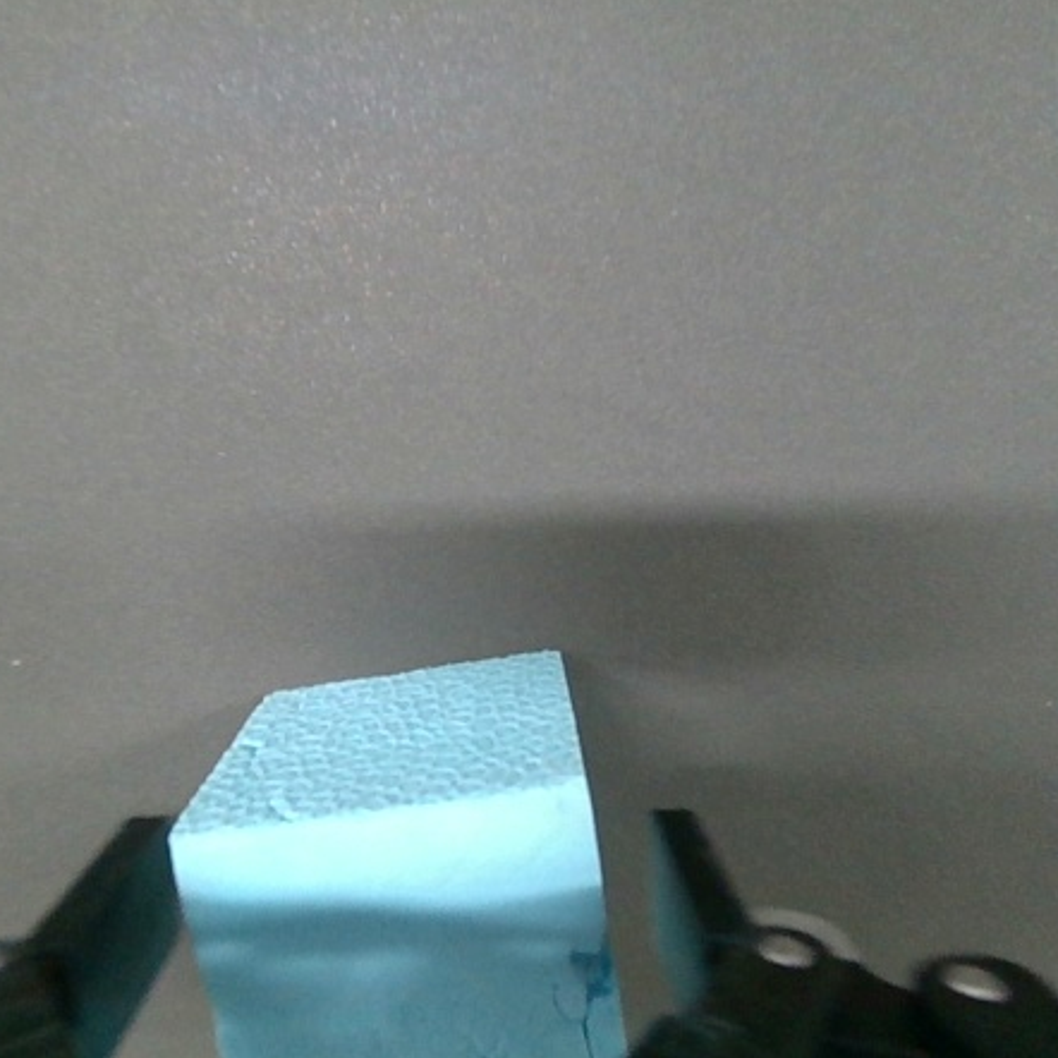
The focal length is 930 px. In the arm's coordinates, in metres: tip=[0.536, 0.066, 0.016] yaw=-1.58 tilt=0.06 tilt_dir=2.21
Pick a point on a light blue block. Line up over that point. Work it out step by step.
Light blue block: pixel (384, 850)
Going straight down, the gripper lands at: (416, 882)
Gap right in the picture: about 0.002 m
Gap up in the picture: about 0.027 m
Picture right, in the arm's axes = (cos(yaw), sin(yaw)) = (cos(-1.58), sin(-1.58)) = (-0.009, -1.000)
Picture up, in the arm's axes = (-sin(yaw), cos(yaw)) = (1.000, -0.009)
Move = gap right * picture right + gap up * picture up = 0.002 * (-0.009, -1.000) + 0.027 * (1.000, -0.009) = (0.027, -0.002) m
Target = tip + move = (0.536, 0.066) + (0.027, -0.002) = (0.563, 0.064) m
Length of the move = sqrt(0.027^2 + (-0.002)^2) = 0.027 m
Lined up to begin with (within 0.02 m)? 0.027 >= 0.02, so no
